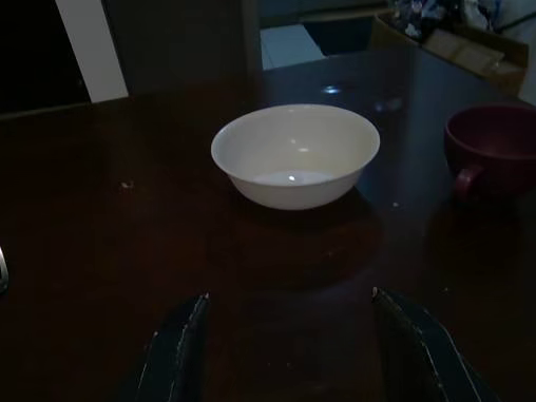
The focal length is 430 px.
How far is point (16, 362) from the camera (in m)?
0.290
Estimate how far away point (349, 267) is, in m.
0.335
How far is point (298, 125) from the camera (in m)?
0.441
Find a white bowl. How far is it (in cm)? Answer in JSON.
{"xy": [291, 157], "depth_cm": 44.0}
